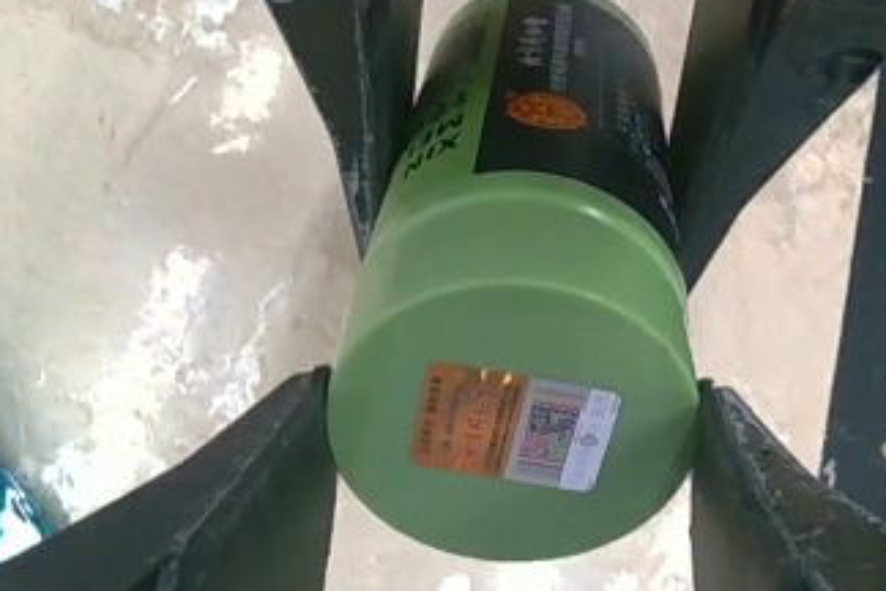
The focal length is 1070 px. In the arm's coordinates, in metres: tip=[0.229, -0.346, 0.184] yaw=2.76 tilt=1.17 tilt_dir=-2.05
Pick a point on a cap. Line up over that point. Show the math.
Cap: pixel (501, 351)
Spot straight below the gripper: (513, 411)
Error right in the image ≈ -0.004 m
Error up in the image ≈ 0.005 m
Image right, in the arm's axes = (cos(yaw), sin(yaw)) = (cos(2.76), sin(2.76)) = (-0.928, 0.372)
Image up, in the arm's axes = (-sin(yaw), cos(yaw)) = (-0.372, -0.928)
Move = error right * image right + error up * image up = -0.004 * (-0.928, 0.372) + 0.005 * (-0.372, -0.928) = (0.002, -0.006) m
Goal = tip + move = (0.229, -0.346) + (0.002, -0.006) = (0.231, -0.352) m
Distance to move = sqrt(0.002^2 + (-0.006)^2) = 0.006 m
Lined up already (within 0.02 m)? 0.006 < 0.02, so yes
